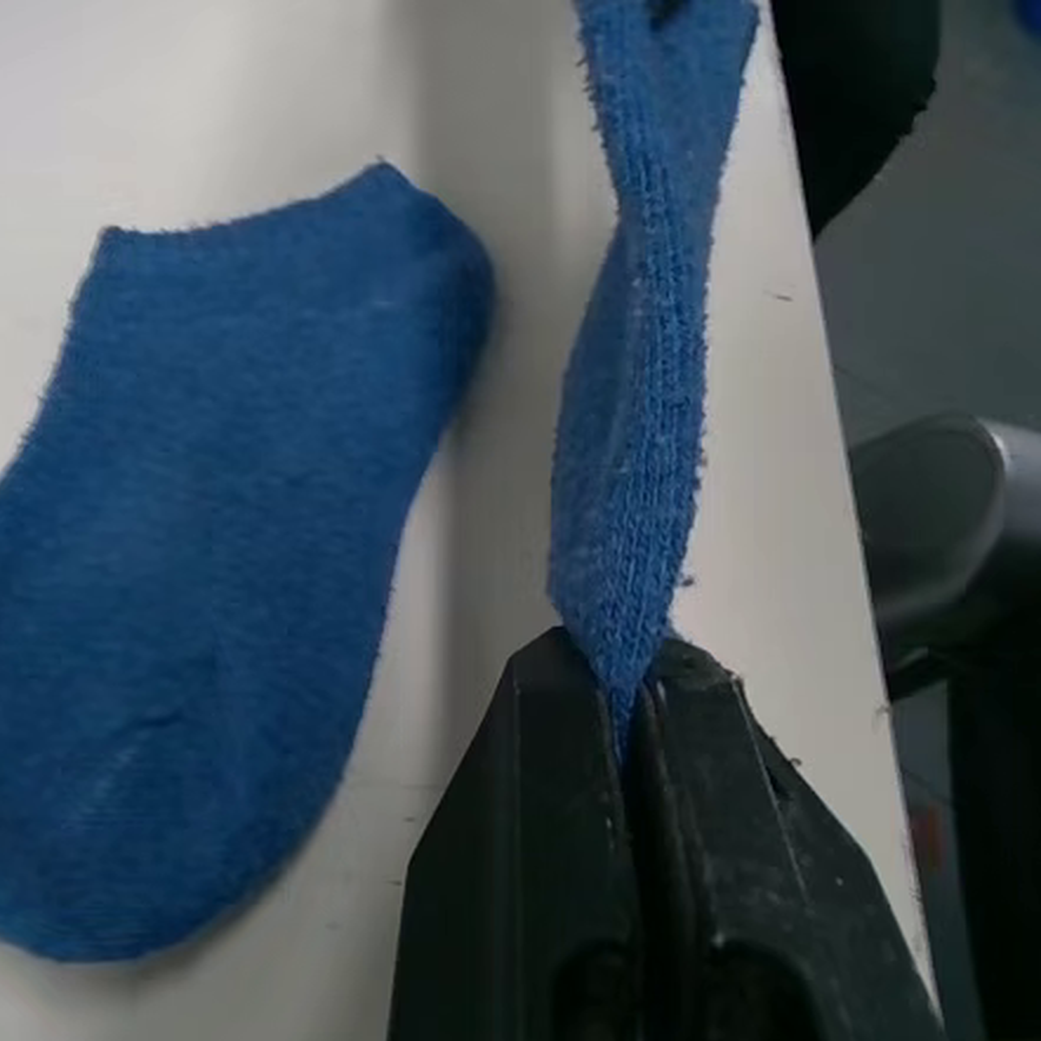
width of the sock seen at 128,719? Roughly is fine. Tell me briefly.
To grasp the sock seen at 128,719, the gripper must open about 72 mm.
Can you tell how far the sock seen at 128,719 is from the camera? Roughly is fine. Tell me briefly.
In camera coordinates, the sock seen at 128,719 has a depth of 139 mm.
